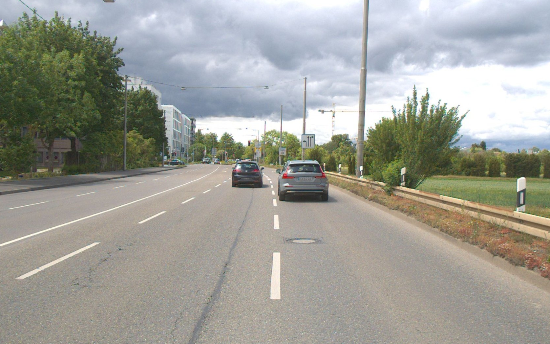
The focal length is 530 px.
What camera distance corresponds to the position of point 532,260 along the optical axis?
7067mm

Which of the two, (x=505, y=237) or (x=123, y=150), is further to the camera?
(x=123, y=150)

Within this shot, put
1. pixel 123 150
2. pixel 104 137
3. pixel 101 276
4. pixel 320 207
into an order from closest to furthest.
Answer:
pixel 101 276, pixel 320 207, pixel 104 137, pixel 123 150

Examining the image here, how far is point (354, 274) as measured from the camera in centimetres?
730

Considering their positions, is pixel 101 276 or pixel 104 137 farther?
pixel 104 137

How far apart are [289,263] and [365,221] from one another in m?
5.69

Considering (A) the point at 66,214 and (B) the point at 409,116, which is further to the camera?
(B) the point at 409,116

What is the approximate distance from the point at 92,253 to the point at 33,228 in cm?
383

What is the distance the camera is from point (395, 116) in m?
17.6

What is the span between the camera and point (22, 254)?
828 cm

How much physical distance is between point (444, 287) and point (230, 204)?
12.1 m

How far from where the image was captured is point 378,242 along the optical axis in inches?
389

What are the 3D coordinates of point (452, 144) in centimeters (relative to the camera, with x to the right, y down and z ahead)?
(579, -85, 1737)

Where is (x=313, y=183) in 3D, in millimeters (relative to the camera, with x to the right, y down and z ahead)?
(1367, 385, 18741)

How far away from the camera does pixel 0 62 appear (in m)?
27.3

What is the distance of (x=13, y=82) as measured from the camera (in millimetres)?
29559

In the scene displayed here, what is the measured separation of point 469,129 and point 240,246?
31.7 ft

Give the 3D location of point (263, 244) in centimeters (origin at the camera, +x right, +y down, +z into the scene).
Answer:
(-21, 125, 967)

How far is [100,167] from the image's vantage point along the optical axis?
53561 mm

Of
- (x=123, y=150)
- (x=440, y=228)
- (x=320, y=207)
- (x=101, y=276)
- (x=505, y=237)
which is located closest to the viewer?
(x=101, y=276)

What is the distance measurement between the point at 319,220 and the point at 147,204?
701 cm

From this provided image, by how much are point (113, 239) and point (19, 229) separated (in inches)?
114

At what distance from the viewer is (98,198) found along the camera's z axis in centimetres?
2062
